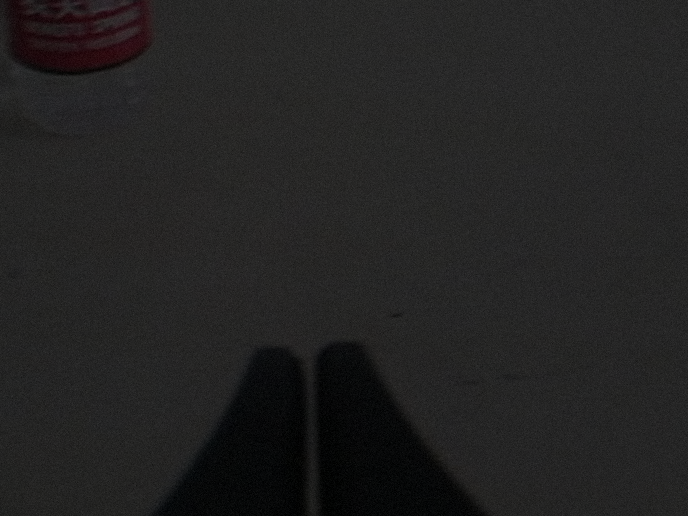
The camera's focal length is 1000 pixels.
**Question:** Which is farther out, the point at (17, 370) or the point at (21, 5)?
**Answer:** The point at (21, 5)

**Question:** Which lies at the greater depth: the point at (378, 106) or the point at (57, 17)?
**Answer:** The point at (378, 106)

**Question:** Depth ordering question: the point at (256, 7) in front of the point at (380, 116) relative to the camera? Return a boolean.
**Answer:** False

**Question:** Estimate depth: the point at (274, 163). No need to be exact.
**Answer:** Approximately 44 cm

